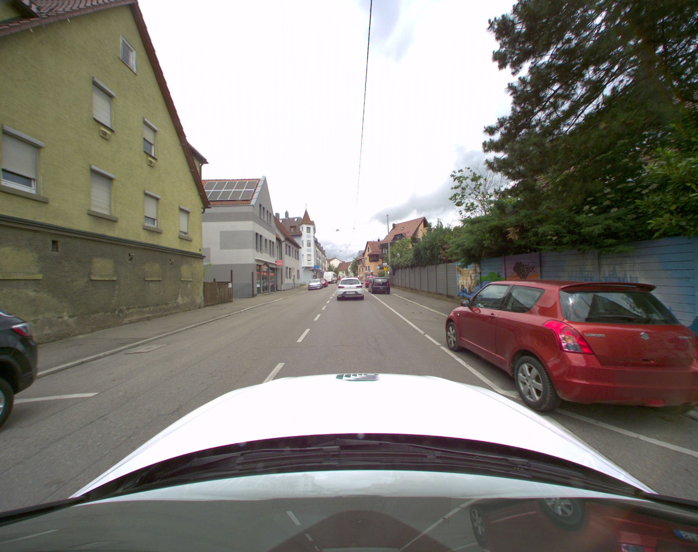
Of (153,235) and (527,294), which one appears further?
(153,235)

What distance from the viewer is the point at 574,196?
5.46 meters

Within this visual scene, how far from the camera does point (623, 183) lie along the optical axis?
5773 mm

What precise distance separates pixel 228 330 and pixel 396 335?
17.7ft

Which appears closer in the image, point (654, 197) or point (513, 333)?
point (513, 333)

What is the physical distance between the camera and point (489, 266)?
1100 cm

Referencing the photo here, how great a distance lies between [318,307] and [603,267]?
1073 centimetres

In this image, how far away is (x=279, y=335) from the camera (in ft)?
23.1

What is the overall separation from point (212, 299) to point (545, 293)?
16521mm

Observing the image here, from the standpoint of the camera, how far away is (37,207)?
683cm

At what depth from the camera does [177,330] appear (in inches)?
346

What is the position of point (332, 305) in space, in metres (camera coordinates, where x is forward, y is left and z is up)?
(13.72, 1.14, -1.62)

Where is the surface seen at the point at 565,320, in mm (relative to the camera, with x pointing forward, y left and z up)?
(2819, -2286, -485)

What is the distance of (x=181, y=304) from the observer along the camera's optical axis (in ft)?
41.6

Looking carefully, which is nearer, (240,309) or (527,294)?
(527,294)

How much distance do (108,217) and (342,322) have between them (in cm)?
868

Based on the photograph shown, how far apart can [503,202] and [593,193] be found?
277 centimetres

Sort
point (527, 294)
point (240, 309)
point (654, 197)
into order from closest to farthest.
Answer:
point (527, 294) → point (654, 197) → point (240, 309)

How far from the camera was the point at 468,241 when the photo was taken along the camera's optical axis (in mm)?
8365

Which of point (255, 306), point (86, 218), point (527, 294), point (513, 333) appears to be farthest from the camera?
point (255, 306)

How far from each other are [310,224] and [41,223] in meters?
51.8

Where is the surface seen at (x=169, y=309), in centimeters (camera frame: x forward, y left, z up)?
(1179, 831, -156)

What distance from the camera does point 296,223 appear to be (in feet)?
197
